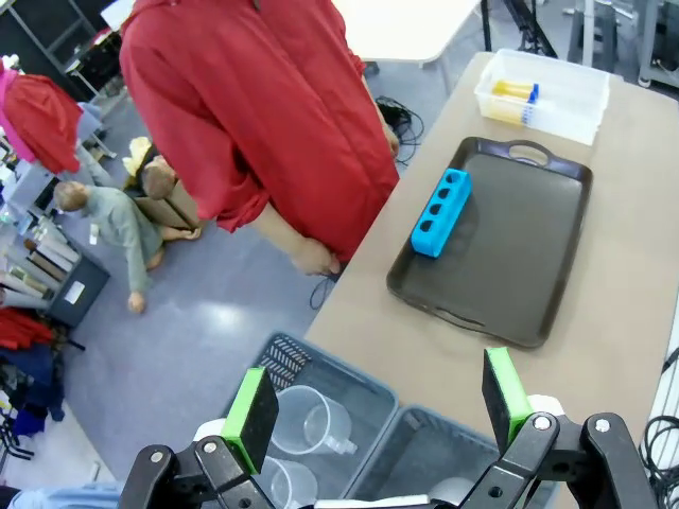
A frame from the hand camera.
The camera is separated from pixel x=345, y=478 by 21 inches.
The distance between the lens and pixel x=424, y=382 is 23 inches.
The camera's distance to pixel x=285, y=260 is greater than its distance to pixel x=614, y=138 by 52 inches.
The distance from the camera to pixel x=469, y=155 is 30 inches.
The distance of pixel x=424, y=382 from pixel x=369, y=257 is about 10 inches.
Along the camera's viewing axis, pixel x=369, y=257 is 29 inches out.
